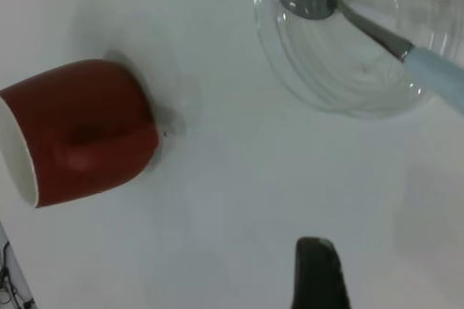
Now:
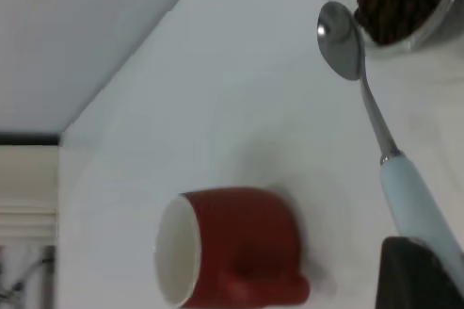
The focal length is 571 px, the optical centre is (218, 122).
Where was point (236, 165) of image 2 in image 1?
[76, 52]
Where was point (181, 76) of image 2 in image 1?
out of view
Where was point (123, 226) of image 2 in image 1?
hidden
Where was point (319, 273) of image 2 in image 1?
[169, 116]
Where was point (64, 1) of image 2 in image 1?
out of view
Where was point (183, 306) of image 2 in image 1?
[38, 204]
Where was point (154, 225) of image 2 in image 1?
hidden
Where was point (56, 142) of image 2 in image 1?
out of view
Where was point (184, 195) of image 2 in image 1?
out of view
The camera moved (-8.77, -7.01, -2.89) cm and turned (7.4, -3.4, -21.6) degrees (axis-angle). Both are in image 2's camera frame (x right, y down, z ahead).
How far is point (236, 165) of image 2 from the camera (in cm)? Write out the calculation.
In image 1: (76, 52)
Lens distortion: small
Without the rotation = (76, 52) rotated by (-7.4, 3.4, 21.6) degrees = (133, 85)
Parallax in x = 133 − 236 = -103 px
Pixels from centre = 133 − 218 = -85 px
Depth = (focal length × move right − pixels from centre × move ahead) / parallax = (571 × (-8.77) − (-85) × (-2.89)) / (-103) = (-5007.67 − 245.65) / (-103) = -5253.32 / (-103) = 51.0 cm
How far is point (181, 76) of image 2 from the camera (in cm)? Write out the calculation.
In image 1: out of view, so can't triangulate
Depth by eye ≈ 63.2 cm
